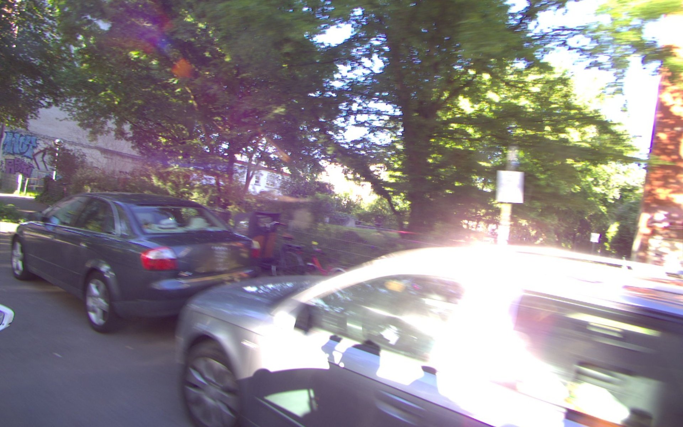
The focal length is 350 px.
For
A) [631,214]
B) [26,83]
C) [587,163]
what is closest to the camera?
[587,163]

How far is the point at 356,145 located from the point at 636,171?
21.6ft

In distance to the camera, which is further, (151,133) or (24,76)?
(151,133)

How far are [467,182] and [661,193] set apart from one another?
614 centimetres

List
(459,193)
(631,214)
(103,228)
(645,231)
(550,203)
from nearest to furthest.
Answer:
(103,228) → (550,203) → (459,193) → (645,231) → (631,214)

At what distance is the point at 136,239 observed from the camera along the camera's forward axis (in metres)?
3.71

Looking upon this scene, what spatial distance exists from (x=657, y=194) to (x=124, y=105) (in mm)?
20196

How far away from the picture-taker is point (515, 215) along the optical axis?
7.88m

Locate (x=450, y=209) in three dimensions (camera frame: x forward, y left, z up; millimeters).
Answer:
(7953, -2435, 305)

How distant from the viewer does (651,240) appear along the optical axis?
9363mm

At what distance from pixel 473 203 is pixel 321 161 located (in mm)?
6874

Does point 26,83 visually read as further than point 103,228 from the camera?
Yes

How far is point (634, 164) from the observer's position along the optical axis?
5.43m

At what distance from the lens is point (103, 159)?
94.2 ft

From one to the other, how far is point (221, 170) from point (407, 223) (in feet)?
24.7

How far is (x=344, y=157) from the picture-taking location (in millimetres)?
9380

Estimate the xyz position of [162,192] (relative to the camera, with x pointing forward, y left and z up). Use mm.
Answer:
(13581, 6985, 1127)

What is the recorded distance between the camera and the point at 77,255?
4.04m

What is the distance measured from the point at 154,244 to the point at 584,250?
54.5m

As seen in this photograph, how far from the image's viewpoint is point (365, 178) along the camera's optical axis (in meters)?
9.15

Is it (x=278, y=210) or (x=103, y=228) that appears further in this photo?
(x=278, y=210)

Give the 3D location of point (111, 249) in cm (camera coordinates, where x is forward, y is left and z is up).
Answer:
(370, 244, -26)

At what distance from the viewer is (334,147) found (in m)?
9.45
